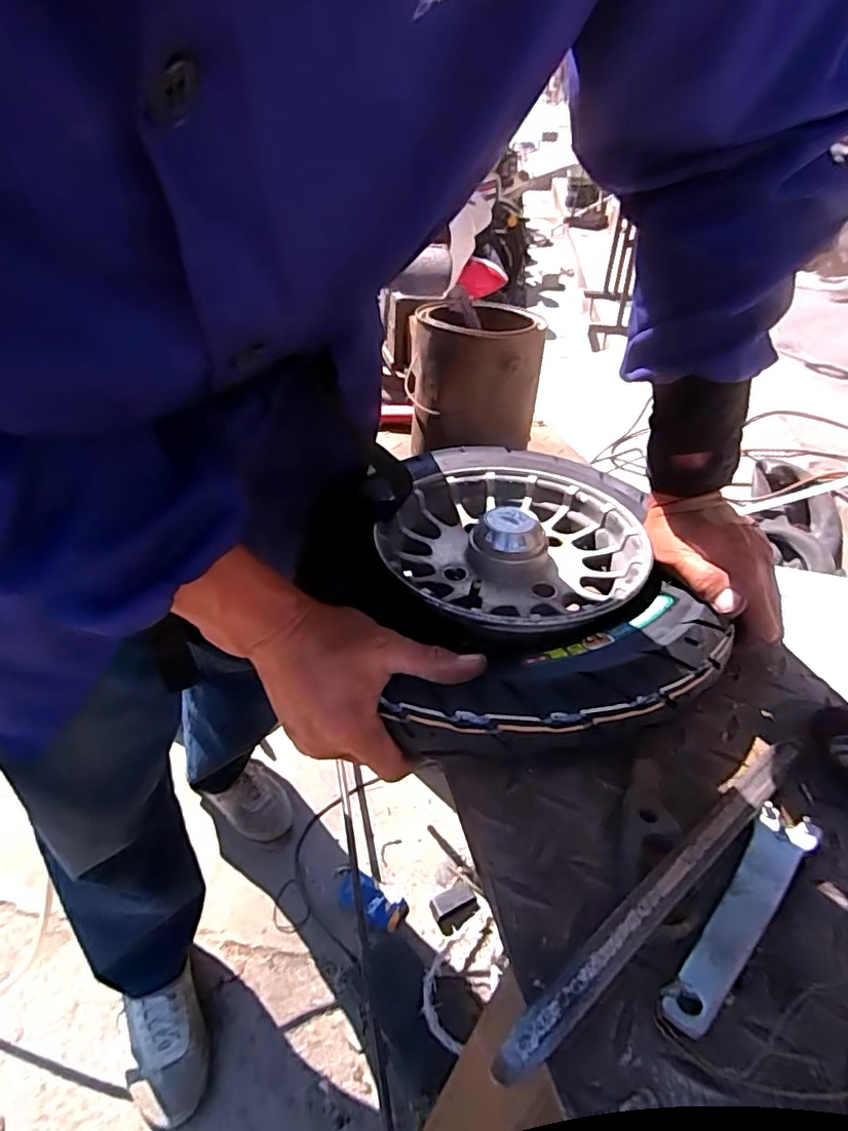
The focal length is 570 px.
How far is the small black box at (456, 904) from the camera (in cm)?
94.8
